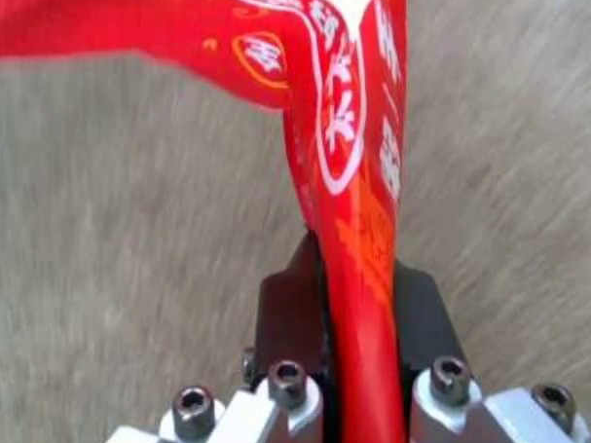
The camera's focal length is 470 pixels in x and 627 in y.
**How far from the camera would you say point 518,183 is? Round it. Tell me briefly.**
Maybe 16 cm.

**Camera-to-point 474,84 range? Round it. Tell me briefly.**
I'd estimate 17 cm.

**How far into the scene is point 242,295, counting from the camera? Round it. Tell me briefly.**
Depth: 16 cm.

